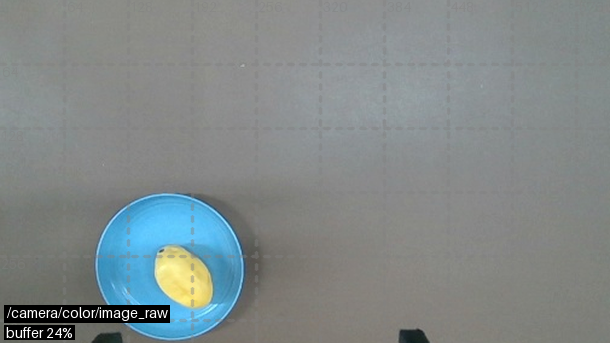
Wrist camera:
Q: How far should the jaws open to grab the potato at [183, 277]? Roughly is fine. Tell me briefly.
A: About 6 cm, judging by the image.
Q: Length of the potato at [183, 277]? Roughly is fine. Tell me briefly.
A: Looks like 9 cm.
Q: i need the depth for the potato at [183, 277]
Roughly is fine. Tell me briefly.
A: About 58 cm.
